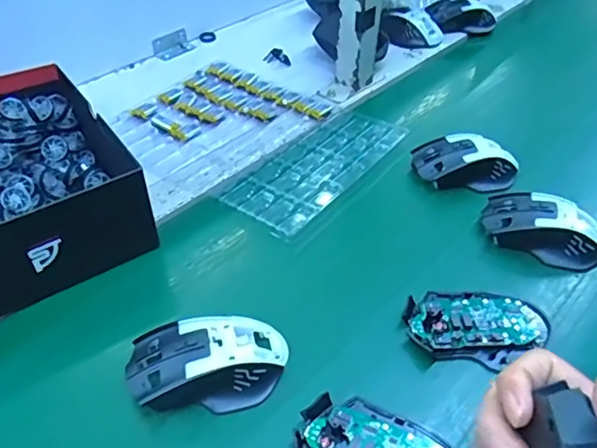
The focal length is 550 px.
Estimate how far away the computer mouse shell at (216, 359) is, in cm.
41.0
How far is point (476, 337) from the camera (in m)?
0.440
